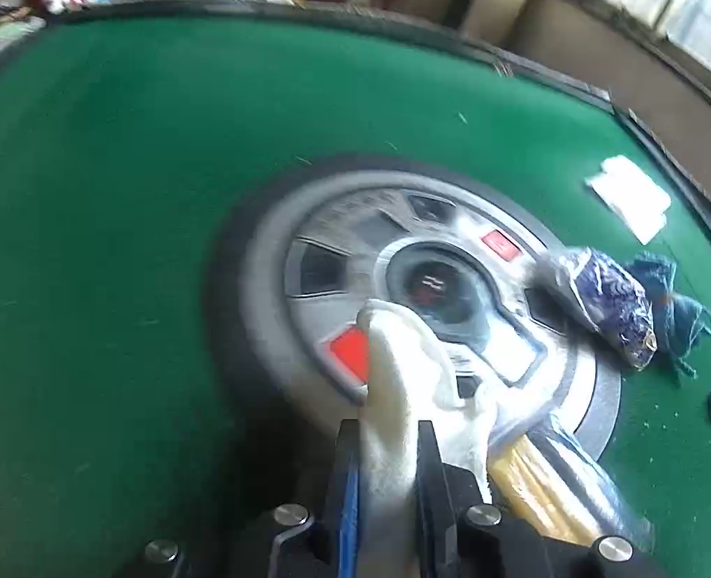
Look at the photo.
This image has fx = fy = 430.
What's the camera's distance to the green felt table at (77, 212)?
190mm
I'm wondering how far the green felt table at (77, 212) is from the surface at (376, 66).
310mm
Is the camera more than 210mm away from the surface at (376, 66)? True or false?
True
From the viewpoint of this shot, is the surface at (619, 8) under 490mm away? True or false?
False
